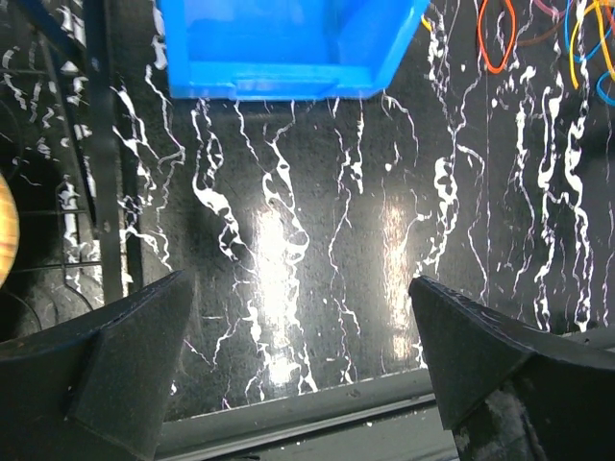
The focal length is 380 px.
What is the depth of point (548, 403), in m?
0.066
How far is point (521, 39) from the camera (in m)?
0.375
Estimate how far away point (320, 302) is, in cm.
32.9
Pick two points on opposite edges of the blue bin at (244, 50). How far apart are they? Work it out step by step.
True size ≈ 14.7 cm
Edges: (167, 50), (405, 50)
Size in pixels = 405 - 167 = 238 px
